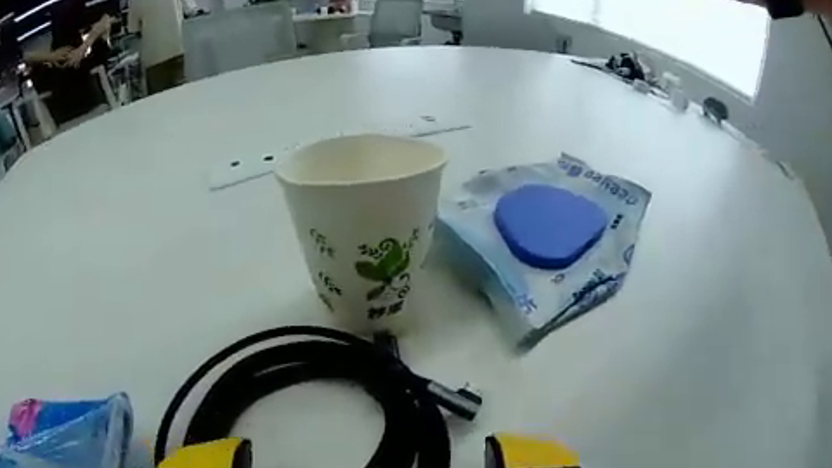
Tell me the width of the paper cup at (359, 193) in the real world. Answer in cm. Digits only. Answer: 5.6
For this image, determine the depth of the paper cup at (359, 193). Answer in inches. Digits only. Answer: 4.8
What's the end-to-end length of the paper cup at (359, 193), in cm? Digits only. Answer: 8.7
